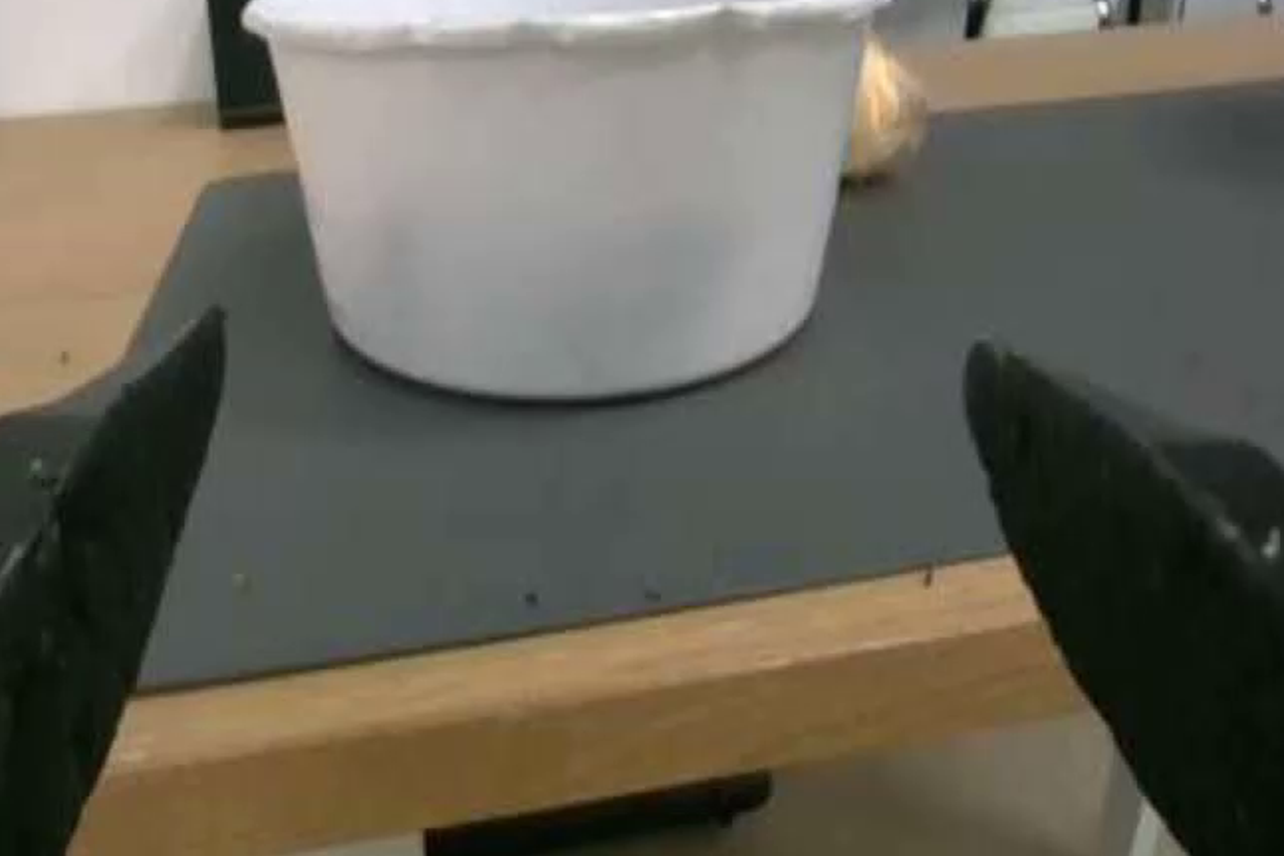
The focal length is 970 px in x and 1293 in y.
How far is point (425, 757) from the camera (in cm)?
20.7
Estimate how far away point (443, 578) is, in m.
0.237
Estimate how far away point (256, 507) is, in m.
0.267
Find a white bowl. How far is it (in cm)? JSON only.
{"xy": [566, 151], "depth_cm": 26.6}
